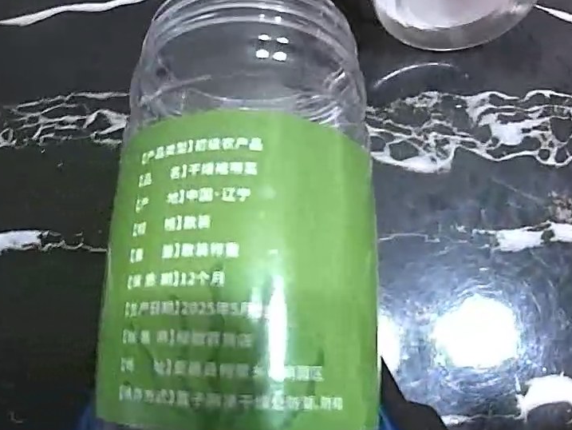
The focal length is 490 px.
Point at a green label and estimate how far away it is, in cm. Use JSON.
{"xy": [243, 262], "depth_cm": 8.0}
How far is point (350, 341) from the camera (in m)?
0.08
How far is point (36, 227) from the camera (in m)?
0.15
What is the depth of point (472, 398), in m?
0.12
